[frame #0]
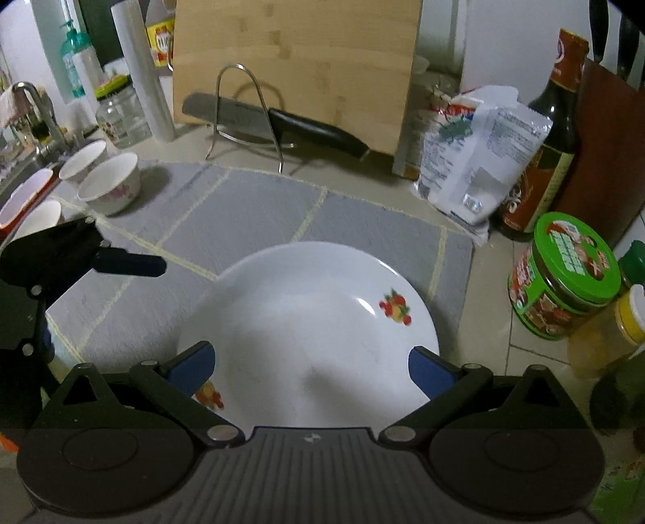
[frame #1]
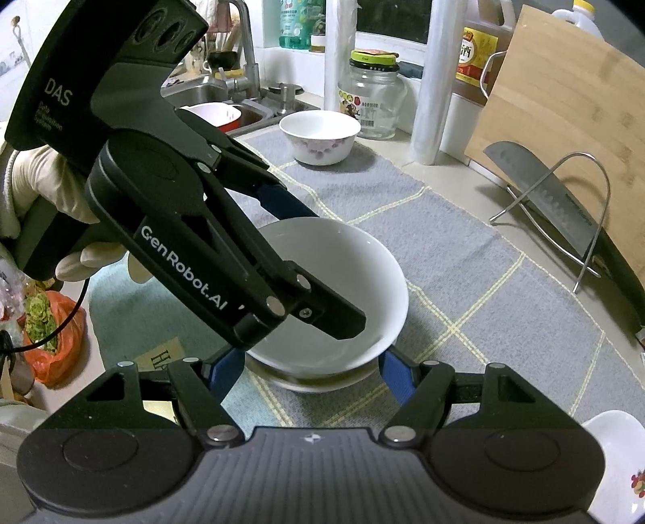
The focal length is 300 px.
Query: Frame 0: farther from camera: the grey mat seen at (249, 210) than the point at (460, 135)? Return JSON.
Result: {"value": true}
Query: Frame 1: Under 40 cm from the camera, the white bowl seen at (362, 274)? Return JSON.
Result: {"value": true}
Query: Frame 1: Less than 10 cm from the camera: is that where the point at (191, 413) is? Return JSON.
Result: {"value": true}
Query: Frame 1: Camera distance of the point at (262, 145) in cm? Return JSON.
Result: {"value_cm": 43.2}
